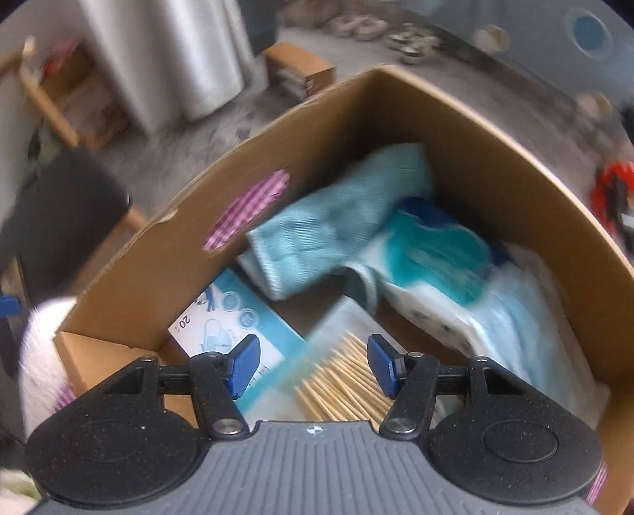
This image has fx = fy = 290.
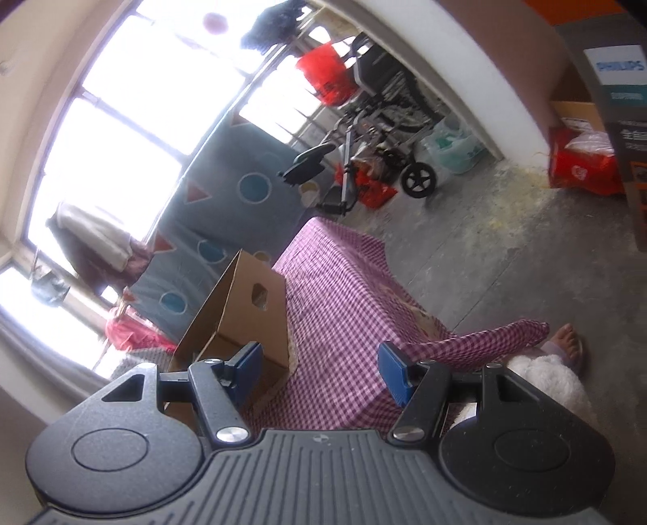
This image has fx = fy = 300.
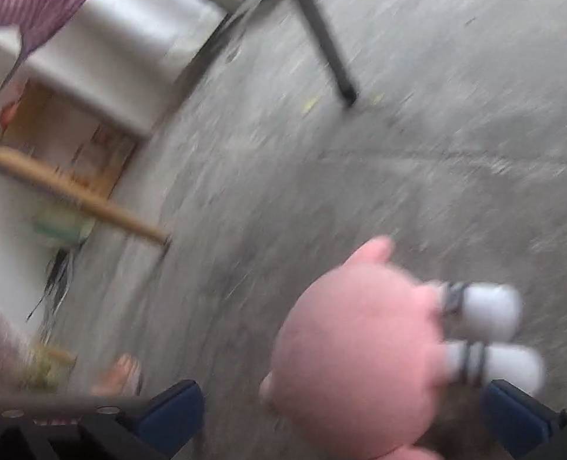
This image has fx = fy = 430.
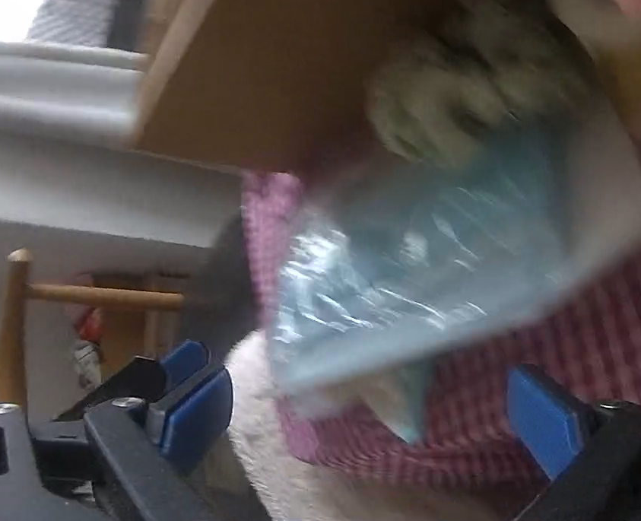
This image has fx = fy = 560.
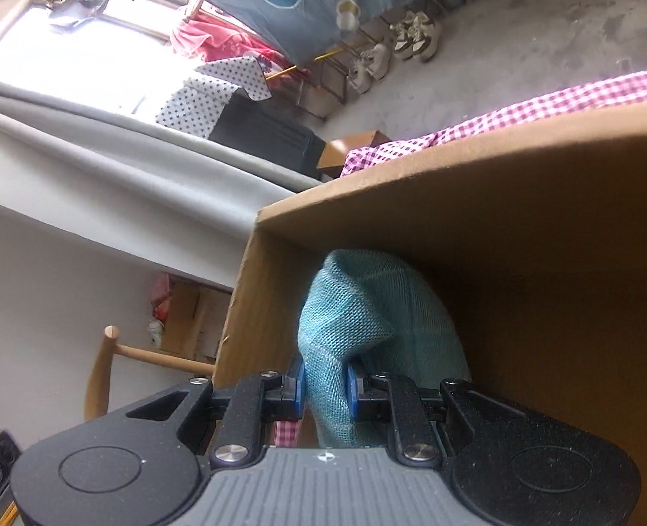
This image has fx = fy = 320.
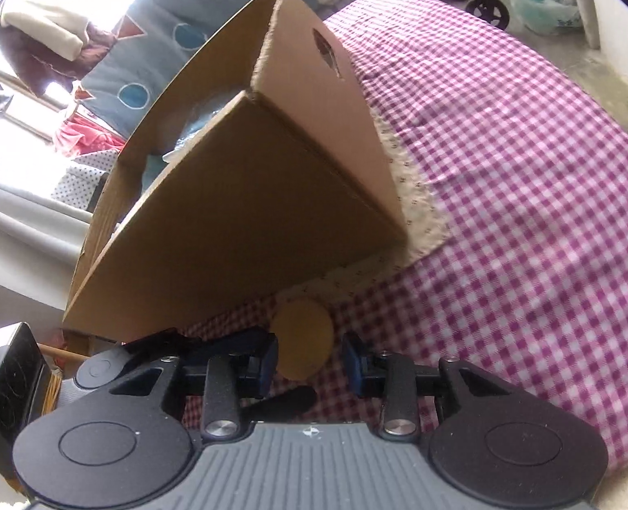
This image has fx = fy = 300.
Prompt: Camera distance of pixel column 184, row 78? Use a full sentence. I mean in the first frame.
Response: Relative to the camera, pixel column 184, row 78 sits at a depth of 28.9 inches.

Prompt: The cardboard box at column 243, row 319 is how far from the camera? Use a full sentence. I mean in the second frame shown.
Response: As far as I can tell, the cardboard box at column 243, row 319 is 16.3 inches from the camera.

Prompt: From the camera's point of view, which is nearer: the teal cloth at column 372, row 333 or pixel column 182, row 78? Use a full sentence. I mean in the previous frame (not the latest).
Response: Checking the teal cloth at column 372, row 333 against pixel column 182, row 78, the one with less depth is the teal cloth at column 372, row 333.

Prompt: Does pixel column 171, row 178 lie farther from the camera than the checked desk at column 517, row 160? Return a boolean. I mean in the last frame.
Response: false

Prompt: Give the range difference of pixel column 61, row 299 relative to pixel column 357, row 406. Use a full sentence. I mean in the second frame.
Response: The extra depth of pixel column 61, row 299 over pixel column 357, row 406 is 52.1 inches.

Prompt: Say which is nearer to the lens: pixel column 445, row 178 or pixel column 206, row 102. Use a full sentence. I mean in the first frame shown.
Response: In the depth comparison of pixel column 445, row 178 and pixel column 206, row 102, the closer one is pixel column 445, row 178.

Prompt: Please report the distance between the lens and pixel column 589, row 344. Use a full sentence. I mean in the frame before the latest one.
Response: Measured from the camera, pixel column 589, row 344 is 4.4 inches away.

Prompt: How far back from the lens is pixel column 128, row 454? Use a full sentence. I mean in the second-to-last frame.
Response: The depth of pixel column 128, row 454 is 1.9 inches.

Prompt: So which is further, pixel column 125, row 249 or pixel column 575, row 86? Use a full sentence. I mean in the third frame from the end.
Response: Of pixel column 125, row 249 and pixel column 575, row 86, the one with the larger depth is pixel column 125, row 249.

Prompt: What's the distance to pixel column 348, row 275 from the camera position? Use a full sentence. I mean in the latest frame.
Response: Pixel column 348, row 275 lies at roughly 7.0 inches from the camera.

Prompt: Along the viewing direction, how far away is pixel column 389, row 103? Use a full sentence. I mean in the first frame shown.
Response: The z-distance from the camera to pixel column 389, row 103 is 7.9 inches.

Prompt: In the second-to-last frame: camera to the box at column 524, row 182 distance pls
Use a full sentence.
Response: The scene depth at the box at column 524, row 182 is 3.0 inches.

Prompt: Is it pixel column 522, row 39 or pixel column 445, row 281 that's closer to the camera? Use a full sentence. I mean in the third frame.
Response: Of pixel column 522, row 39 and pixel column 445, row 281, the shallower in depth is pixel column 445, row 281.

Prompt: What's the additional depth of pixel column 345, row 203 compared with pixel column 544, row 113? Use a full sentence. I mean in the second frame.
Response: Along the optical axis, pixel column 345, row 203 is offset behind pixel column 544, row 113 by 25.3 inches.

